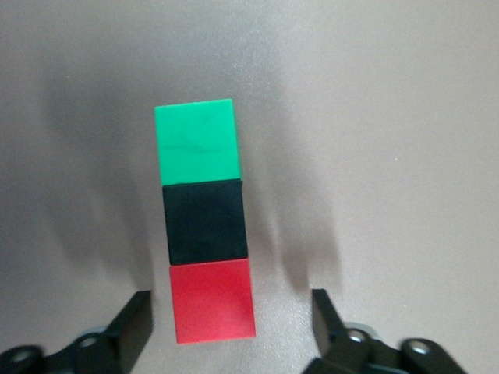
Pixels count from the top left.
Where the black cube at (205,220) currently is, that's where the red cube at (213,300) should go; what's the move in the camera's left/right, up/down and forward/back directions? (Unit: millimeters) Roughly is fine.
left 4 mm, up 34 mm and forward 2 mm
To reach the green cube at (195,139), which vertical direction in the picture must the red cube at (213,300) travel?
up
